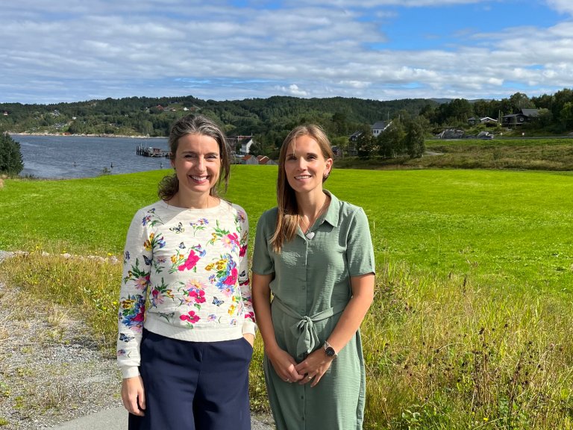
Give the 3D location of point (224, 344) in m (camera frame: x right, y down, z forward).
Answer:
(-0.28, 0.59, 2.25)

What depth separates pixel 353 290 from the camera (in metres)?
2.38

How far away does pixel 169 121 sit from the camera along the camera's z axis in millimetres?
2859

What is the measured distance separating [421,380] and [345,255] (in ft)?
5.37

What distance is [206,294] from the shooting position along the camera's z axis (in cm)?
228

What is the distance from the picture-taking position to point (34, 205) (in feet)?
71.1

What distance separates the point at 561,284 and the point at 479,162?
40575mm

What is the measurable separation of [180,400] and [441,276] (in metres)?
7.81

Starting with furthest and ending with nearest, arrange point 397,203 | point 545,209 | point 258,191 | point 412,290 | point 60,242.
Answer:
point 258,191
point 397,203
point 545,209
point 60,242
point 412,290

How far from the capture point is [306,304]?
240cm

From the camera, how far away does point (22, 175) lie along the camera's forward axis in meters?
59.1

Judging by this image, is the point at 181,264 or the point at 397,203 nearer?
the point at 181,264

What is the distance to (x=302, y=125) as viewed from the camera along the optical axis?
8.20 feet

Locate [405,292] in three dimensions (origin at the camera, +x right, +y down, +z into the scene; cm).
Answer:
(141, 92, 587)

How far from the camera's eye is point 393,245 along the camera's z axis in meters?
14.3

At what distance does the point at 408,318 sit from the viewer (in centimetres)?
509

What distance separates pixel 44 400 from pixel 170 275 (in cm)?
233

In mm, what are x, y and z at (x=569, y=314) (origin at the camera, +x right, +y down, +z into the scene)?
(3477, 1223, 6074)

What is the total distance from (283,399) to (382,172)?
37.5 metres

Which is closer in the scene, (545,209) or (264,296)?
(264,296)

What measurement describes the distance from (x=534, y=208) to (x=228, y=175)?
20269mm

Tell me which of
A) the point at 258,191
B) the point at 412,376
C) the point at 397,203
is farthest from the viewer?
the point at 258,191

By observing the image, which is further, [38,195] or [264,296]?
[38,195]
